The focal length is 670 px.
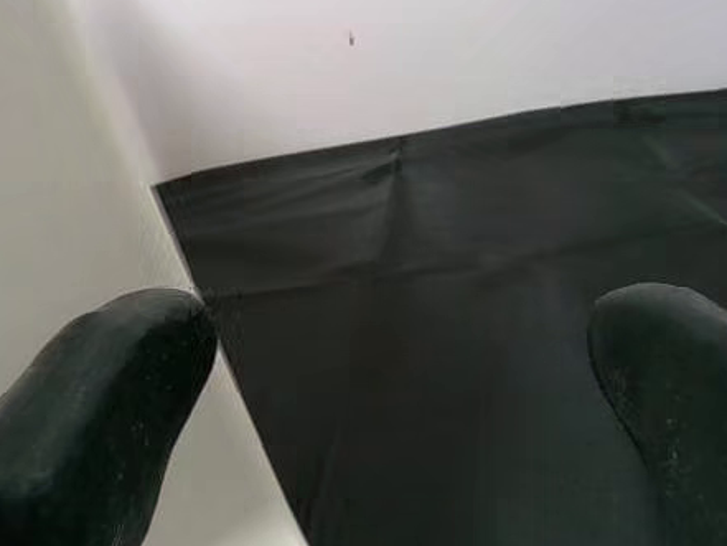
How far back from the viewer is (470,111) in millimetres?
645

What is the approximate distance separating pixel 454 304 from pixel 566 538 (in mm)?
175

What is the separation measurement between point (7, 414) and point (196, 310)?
3.6 centimetres

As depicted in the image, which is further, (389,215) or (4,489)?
(389,215)

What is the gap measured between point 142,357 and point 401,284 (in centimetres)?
32.7

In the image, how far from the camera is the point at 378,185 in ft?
1.85

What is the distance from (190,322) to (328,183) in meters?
0.51

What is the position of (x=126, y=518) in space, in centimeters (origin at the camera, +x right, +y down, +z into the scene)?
(-2.6, 2.6, 7.2)

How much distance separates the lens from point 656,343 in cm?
8.6

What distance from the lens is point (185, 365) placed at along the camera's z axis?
0.301 feet

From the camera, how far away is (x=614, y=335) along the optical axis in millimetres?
97

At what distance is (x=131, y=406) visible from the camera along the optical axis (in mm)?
74

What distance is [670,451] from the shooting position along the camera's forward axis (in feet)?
0.27

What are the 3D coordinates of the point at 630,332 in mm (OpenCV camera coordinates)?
(37, 8, 92)

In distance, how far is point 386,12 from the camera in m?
0.62

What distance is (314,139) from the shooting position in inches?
26.85

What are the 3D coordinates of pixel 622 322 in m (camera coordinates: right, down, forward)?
(0.036, 0.007, 0.095)

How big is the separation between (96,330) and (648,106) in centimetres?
63.1

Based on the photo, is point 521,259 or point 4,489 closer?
point 4,489
